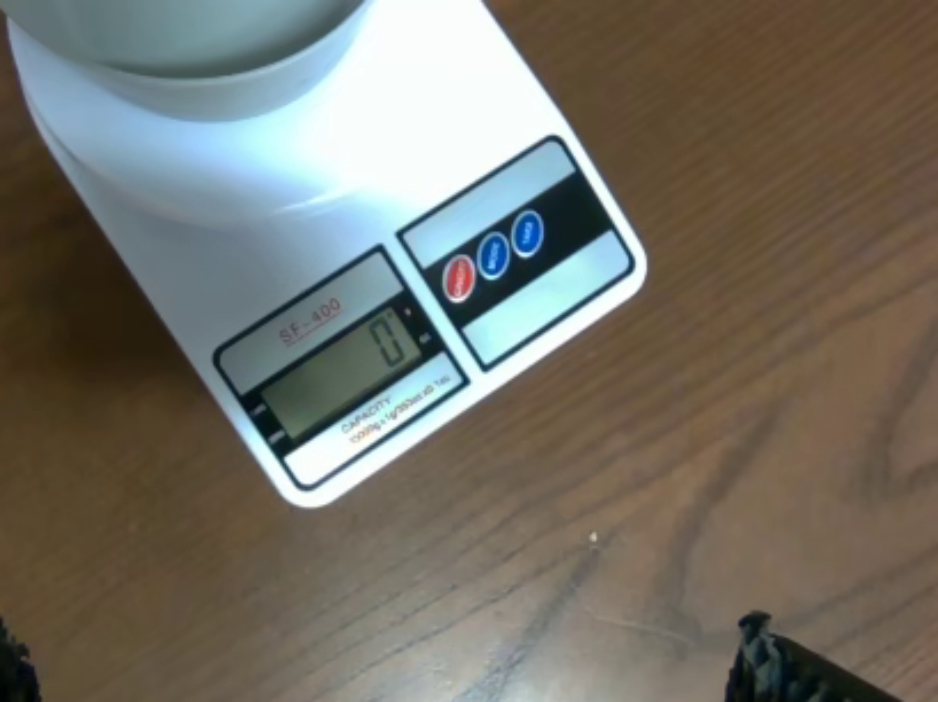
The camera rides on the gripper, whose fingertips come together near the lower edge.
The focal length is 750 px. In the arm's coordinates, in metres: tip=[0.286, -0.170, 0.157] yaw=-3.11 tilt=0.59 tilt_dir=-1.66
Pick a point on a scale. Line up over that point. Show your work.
Scale: at (349, 203)
Where the gripper would land: (343, 572)
Error right in the image ≈ 0.000 m
Error up in the image ≈ 0.122 m
Image right, in the arm's axes = (cos(yaw), sin(yaw)) = (cos(-3.11), sin(-3.11)) = (-1.000, -0.032)
Image up, in the arm's axes = (-sin(yaw), cos(yaw)) = (0.032, -1.000)
Move = error right × image right + error up × image up = 0.000 × (-1.000, -0.032) + 0.122 × (0.032, -1.000) = (0.004, -0.122) m
Goal = tip + move = (0.286, -0.170) + (0.004, -0.122) = (0.290, -0.292) m
Distance to move = √(0.004² + (-0.122)²) = 0.122 m
Lined up already (within 0.02 m)? 0.122 ≥ 0.02, so no
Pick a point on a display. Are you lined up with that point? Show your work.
Display: at (374, 347)
Where the gripper would land: (343, 572)
Error right in the image ≈ 0.009 m
Error up in the image ≈ 0.075 m
Image right, in the arm's axes = (cos(yaw), sin(yaw)) = (cos(-3.11), sin(-3.11)) = (-1.000, -0.032)
Image up, in the arm's axes = (-sin(yaw), cos(yaw)) = (0.032, -1.000)
Move = error right × image right + error up × image up = 0.009 × (-1.000, -0.032) + 0.075 × (0.032, -1.000) = (-0.007, -0.075) m
Goal = tip + move = (0.286, -0.170) + (-0.007, -0.075) = (0.279, -0.245) m
Distance to move = √((-0.007)² + (-0.075)²) = 0.075 m
Lined up (within 0.02 m)? 0.075 ≥ 0.02, so no
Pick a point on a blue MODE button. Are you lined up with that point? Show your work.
Blue MODE button: at (528, 230)
Where the gripper would land: (343, 572)
Error right in the image ≈ 0.061 m
Error up in the image ≈ 0.116 m
Image right, in the arm's axes = (cos(yaw), sin(yaw)) = (cos(-3.11), sin(-3.11)) = (-1.000, -0.032)
Image up, in the arm's axes = (-sin(yaw), cos(yaw)) = (0.032, -1.000)
Move = error right × image right + error up × image up = 0.061 × (-1.000, -0.032) + 0.116 × (0.032, -1.000) = (-0.057, -0.118) m
Goal = tip + move = (0.286, -0.170) + (-0.057, -0.118) = (0.229, -0.288) m
Distance to move = √((-0.057)² + (-0.118)²) = 0.131 m
Lined up (within 0.02 m)? 0.131 ≥ 0.02, so no
